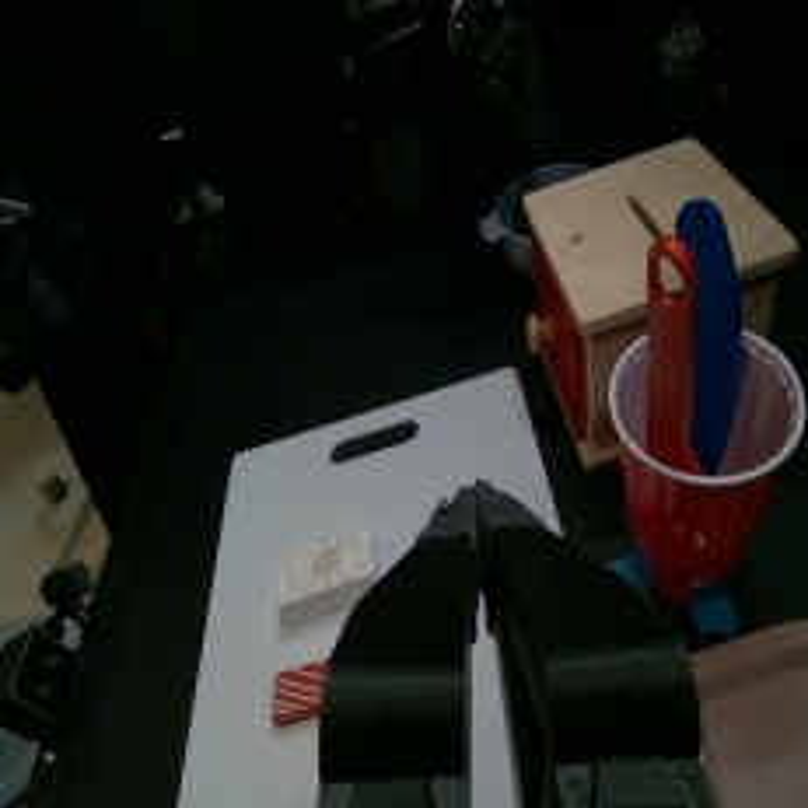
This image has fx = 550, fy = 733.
Reading the scene right to left like a line of text, which comes first, the red cup or the small white rice block at (327, 575)? Answer: The red cup
If the image is cropped to the columns between its right edge and the small white rice block at (327, 575)'s center, is the red cup's center inside the crop? Answer: Yes
